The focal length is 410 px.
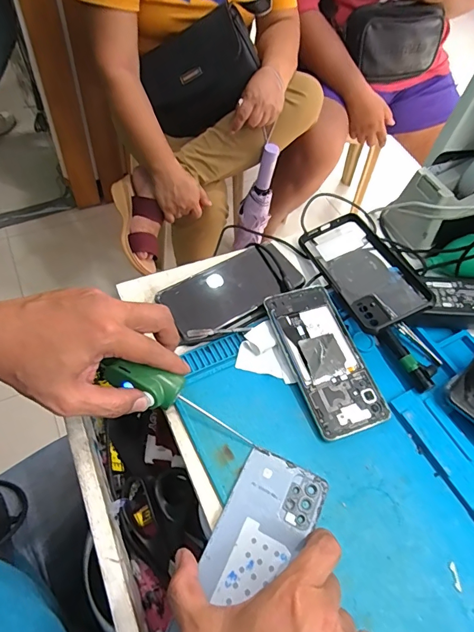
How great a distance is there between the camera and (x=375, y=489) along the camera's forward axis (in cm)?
35.9

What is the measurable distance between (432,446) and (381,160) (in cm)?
120.7

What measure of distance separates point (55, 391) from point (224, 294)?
206 millimetres

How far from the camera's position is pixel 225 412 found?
1.263 feet

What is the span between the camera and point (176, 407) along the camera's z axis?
0.38 metres

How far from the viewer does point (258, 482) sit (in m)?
0.35

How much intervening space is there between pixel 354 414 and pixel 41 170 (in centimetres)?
167.6

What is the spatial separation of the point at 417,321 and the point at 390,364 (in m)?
0.07

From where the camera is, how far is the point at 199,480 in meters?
0.35

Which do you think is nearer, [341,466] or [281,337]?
[341,466]

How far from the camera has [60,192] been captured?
5.319 feet

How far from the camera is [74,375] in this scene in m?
0.30

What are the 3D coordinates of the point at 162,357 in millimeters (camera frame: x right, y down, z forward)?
(-63, 35, 345)

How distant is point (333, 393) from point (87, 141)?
1329mm

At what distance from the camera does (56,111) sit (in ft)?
4.36

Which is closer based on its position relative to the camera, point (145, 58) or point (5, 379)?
point (5, 379)

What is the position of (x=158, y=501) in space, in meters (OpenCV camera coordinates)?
(-0.075, 0.177, 0.391)

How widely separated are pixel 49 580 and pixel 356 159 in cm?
166.7

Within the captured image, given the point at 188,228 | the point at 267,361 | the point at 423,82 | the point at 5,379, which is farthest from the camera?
the point at 423,82

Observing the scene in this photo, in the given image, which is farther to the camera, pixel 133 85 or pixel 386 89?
pixel 386 89

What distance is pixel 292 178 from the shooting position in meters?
1.05

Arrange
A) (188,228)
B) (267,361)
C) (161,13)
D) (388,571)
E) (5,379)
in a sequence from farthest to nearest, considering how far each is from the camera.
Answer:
1. (188,228)
2. (161,13)
3. (267,361)
4. (388,571)
5. (5,379)

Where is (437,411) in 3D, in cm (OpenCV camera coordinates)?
(19.5, 9.3, 40.0)
